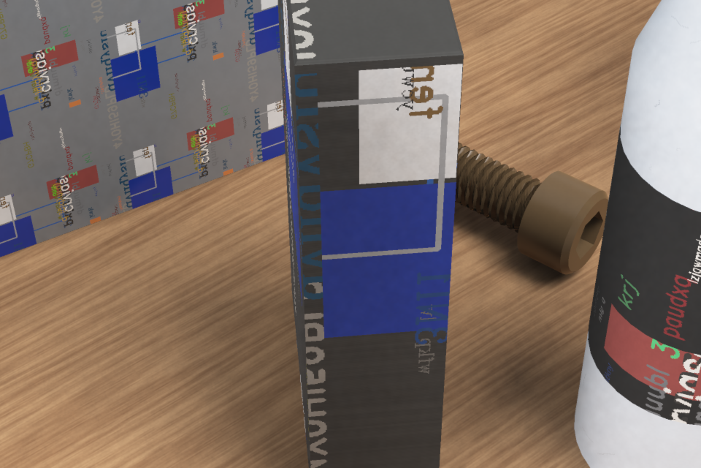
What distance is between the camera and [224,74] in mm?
495

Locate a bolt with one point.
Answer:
(535, 209)

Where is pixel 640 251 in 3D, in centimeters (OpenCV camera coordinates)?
(7.3, 0.5, 36.1)

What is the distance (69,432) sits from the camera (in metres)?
0.439

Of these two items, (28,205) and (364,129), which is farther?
(28,205)

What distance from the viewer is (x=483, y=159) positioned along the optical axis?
49.3 cm

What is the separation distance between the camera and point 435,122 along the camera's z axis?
1.063 ft

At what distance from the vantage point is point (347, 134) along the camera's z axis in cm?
32.4

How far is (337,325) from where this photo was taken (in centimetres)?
36.7

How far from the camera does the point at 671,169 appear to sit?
33.8 centimetres

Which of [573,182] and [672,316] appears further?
[573,182]

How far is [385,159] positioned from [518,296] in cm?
16.2

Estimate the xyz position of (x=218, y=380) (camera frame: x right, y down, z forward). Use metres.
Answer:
(-0.042, 0.047, 0.454)

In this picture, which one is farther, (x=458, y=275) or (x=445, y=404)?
(x=458, y=275)

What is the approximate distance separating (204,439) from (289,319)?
0.182 ft

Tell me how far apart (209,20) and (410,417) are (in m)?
0.160

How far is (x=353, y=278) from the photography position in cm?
35.6

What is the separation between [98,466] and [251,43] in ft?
0.509
